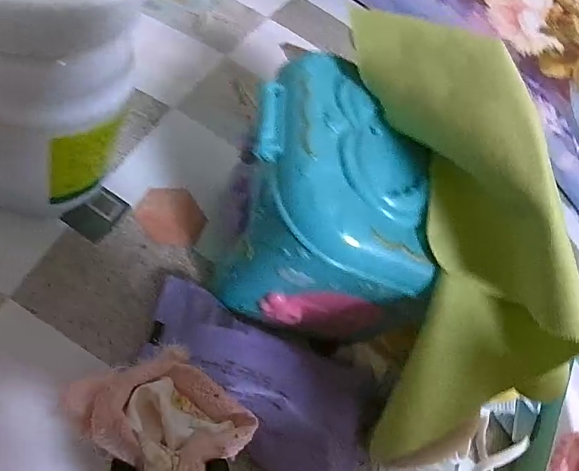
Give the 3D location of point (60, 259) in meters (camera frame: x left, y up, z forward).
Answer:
(0.086, -0.007, 0.162)

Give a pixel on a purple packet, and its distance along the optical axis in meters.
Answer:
(264, 395), 0.145 meters

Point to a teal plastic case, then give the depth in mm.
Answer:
(324, 214), 117 mm

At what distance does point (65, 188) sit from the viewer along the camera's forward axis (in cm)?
15.0

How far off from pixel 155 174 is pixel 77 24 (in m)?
0.105

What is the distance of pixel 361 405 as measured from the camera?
0.577 ft

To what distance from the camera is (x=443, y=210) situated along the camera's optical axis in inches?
5.04

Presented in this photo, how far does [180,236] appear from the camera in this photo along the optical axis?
0.190 m

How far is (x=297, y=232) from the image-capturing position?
0.119 m

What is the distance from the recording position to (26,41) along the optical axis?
0.096 meters

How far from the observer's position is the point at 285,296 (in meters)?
0.151

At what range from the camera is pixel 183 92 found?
22.9cm

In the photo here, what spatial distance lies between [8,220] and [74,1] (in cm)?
10.3

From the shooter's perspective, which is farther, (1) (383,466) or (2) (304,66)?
(1) (383,466)

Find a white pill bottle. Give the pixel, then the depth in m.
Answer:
(53, 78), 0.110 m

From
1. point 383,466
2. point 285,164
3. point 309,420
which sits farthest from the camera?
point 383,466

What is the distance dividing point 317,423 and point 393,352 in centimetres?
7.6

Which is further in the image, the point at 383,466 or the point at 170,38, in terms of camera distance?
the point at 170,38

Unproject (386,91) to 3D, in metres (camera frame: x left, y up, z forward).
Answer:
(-0.031, 0.044, 0.135)

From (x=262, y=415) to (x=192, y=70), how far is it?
0.598ft
